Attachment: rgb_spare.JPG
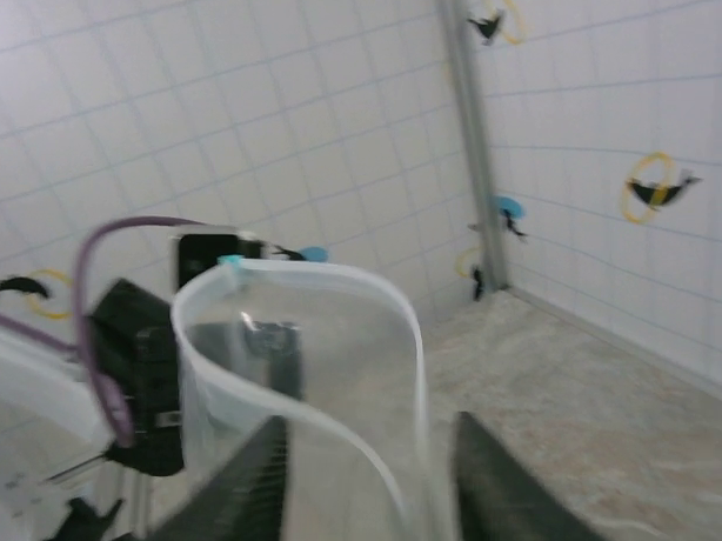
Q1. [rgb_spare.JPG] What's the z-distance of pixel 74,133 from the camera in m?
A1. 0.640m

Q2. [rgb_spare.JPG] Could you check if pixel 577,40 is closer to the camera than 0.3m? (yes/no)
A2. no

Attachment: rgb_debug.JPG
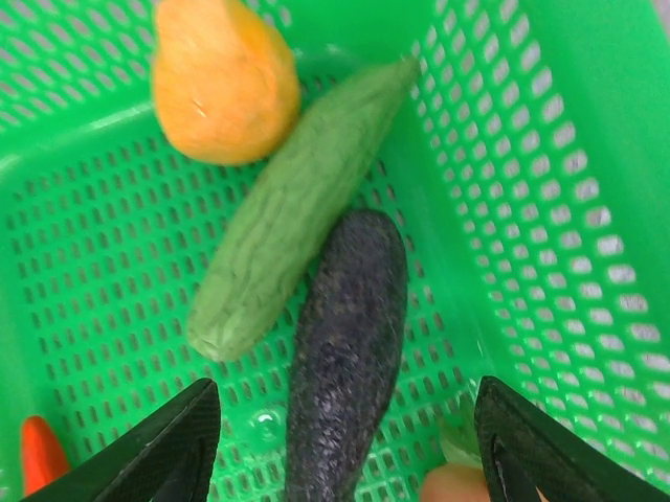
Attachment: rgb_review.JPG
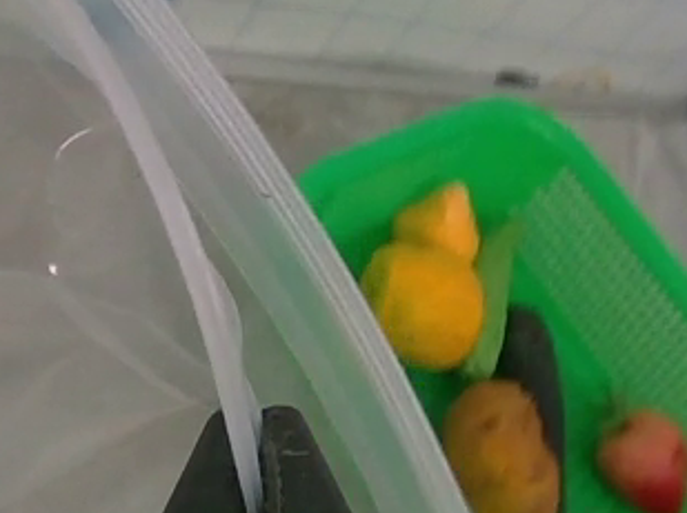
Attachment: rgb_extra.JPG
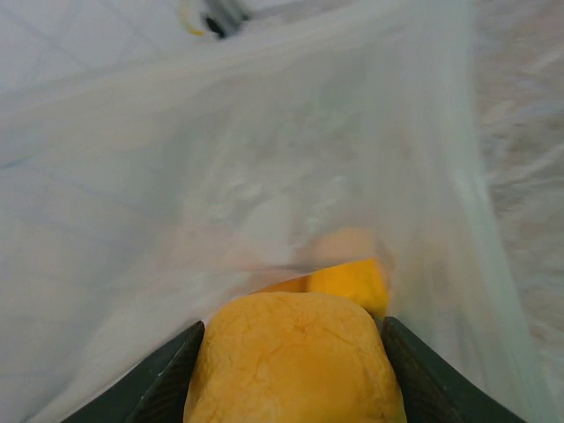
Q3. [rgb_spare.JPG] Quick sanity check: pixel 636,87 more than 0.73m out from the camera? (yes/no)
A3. no

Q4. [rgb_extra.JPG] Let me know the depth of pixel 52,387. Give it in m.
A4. 0.520m

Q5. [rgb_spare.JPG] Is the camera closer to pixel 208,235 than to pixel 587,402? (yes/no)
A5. yes

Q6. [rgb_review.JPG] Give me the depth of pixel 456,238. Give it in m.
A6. 0.573m

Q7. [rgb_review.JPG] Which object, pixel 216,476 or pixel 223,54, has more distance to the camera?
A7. pixel 223,54

